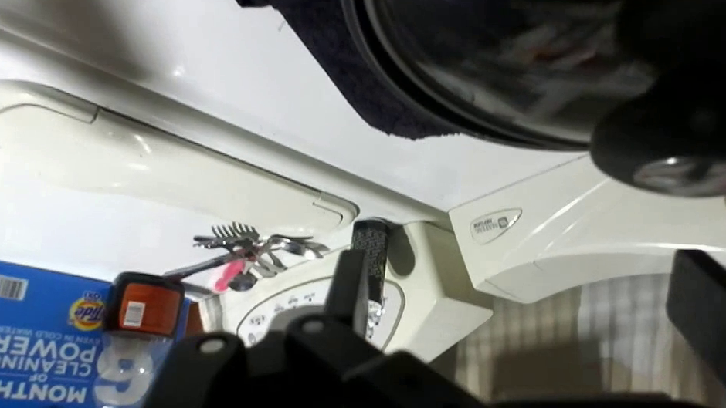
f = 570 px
Query: farther from camera: the black knob at <701, 132> or the bottle at <129, 372>?
Result: the bottle
Query: farther from camera: the spot at <407, 300> or the spot at <369, 20>?
Result: the spot at <407, 300>
Query: farther from camera: the spot at <283, 52> or the spot at <351, 140>?
Result: the spot at <351, 140>
Query: farther from camera: the spot at <204, 320> or the spot at <500, 91>?
Result: the spot at <204, 320>
Query: Give me the range from the camera to the spot at <459, 330>. I need it in mm.
Result: 651 millimetres
Query: Give the 3D distance separating the black knob at <701, 132> and the bottle at <129, 372>. I need it in mm.
Result: 857 millimetres
Query: Please compute the straight-line distance between the spot at <369, 20> and the spot at <351, 140>. I need it in mm.
Result: 302 millimetres
